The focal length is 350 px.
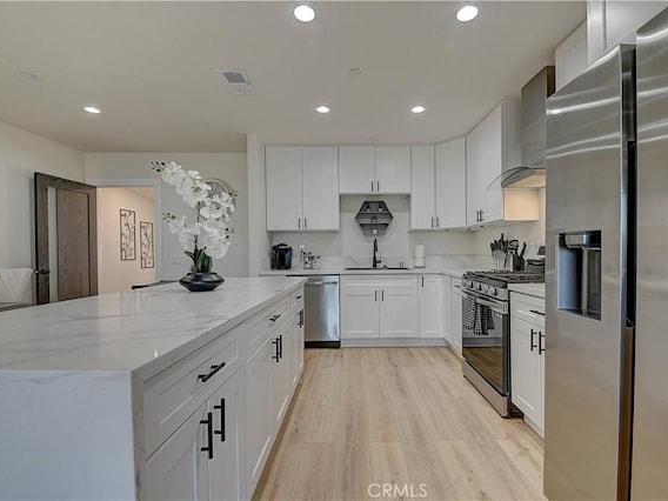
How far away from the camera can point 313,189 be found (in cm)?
451

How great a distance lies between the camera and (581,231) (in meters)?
1.26

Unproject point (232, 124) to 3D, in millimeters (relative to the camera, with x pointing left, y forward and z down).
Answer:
(1097, 3869, -1374)

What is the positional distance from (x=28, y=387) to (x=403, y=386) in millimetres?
2753

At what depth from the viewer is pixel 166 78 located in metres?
2.85

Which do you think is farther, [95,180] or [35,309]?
[95,180]

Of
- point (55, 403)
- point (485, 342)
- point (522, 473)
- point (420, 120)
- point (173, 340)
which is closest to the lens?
point (55, 403)

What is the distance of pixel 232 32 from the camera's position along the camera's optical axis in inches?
87.5

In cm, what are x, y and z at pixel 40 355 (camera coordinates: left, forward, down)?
(59, 73, 21)

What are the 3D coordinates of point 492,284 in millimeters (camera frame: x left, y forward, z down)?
(-1184, 2560, 251)

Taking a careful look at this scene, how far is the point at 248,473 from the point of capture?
1430 mm

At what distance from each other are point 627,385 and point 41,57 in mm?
3812

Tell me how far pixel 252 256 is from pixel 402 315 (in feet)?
6.38

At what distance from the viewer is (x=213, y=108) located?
3456 mm

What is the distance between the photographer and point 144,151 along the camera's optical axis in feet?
16.7

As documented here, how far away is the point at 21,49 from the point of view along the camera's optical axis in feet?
8.19

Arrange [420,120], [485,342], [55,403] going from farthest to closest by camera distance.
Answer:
[420,120] → [485,342] → [55,403]

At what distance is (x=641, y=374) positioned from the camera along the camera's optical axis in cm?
102

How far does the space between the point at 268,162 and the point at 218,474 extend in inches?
154

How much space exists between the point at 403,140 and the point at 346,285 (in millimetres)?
1919

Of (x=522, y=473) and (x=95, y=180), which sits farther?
(x=95, y=180)

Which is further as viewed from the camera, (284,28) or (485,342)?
(485,342)

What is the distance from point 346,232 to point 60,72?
3.29m
